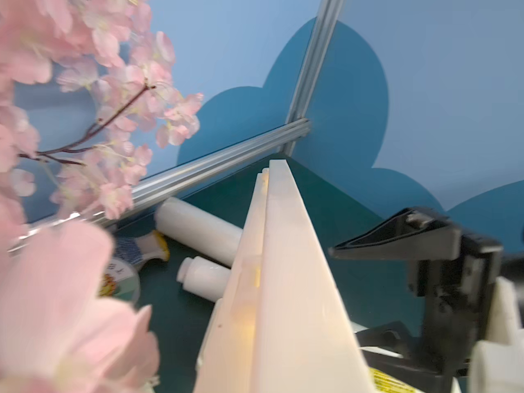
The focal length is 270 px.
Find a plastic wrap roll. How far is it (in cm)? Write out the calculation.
Pixel: (199, 230)
Endpoints: (189, 246), (206, 212)
Size in pixels = √((206 − 189)² + (246 − 212)²) = 38 px
Actual size ≈ 6.1 cm
Depth = focal length × actual size / size in pixels = 270 × 6.1 / 38 = 43.3 cm
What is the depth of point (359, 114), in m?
0.680
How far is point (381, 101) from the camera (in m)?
0.643
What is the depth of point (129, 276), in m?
0.337
